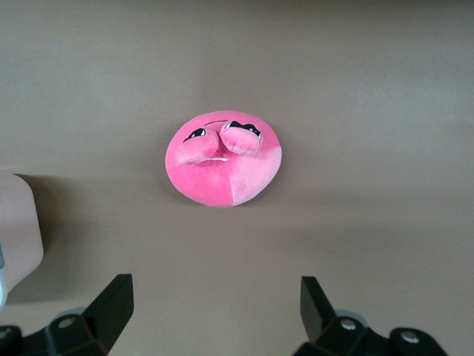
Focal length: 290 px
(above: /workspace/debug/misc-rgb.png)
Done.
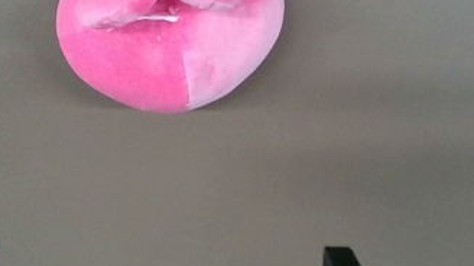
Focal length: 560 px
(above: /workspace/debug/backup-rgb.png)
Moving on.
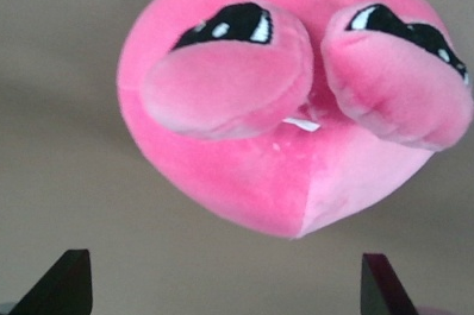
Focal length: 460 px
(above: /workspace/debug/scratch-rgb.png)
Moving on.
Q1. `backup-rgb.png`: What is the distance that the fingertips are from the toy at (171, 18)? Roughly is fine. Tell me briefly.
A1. From the end effector fingertips to the toy at (171, 18) it is 24 cm.

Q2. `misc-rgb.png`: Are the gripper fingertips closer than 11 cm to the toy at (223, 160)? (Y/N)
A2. N

